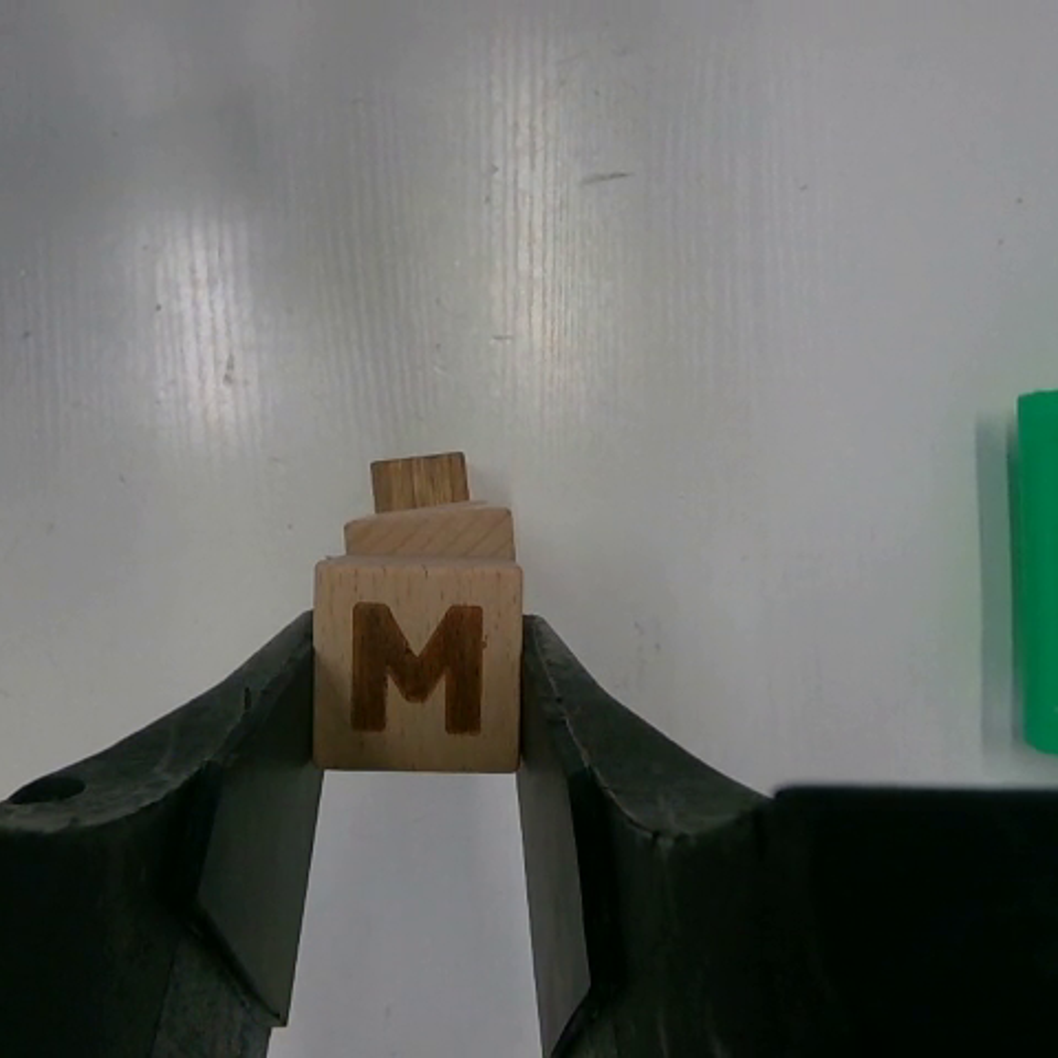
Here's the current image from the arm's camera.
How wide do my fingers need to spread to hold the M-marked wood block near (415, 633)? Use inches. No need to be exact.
1 inch
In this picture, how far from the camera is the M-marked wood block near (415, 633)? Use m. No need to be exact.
0.12 metres
